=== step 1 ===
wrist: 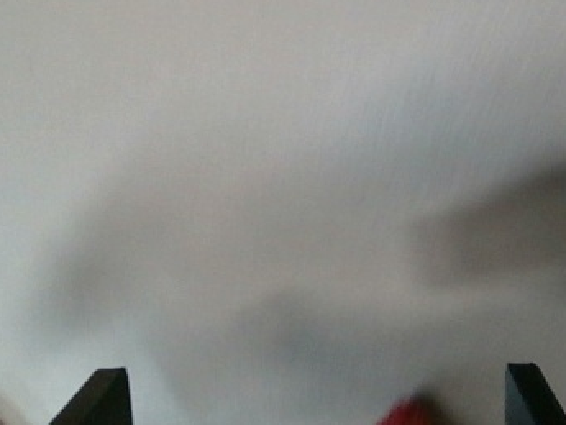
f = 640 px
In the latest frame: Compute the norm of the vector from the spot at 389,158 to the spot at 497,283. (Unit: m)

Roughly 0.045 m.

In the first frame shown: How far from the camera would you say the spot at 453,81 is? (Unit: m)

Roughly 0.156 m.

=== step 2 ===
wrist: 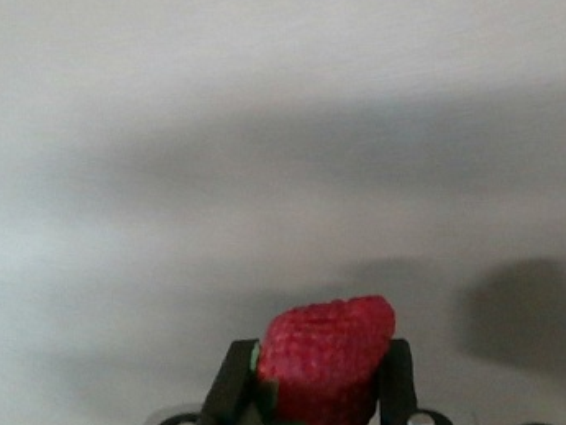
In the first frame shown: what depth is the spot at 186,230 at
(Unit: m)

Roughly 0.252 m.

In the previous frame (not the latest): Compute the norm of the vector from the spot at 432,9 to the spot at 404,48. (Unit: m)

Roughly 0.013 m.

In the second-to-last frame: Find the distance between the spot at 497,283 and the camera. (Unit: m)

Roughly 0.167 m.

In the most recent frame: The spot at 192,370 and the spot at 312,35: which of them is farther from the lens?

The spot at 192,370.

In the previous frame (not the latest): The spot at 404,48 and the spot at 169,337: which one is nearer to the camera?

The spot at 404,48.

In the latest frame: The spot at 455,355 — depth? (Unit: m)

Roughly 0.200 m.

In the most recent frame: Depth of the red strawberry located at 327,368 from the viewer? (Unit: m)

Roughly 0.145 m.

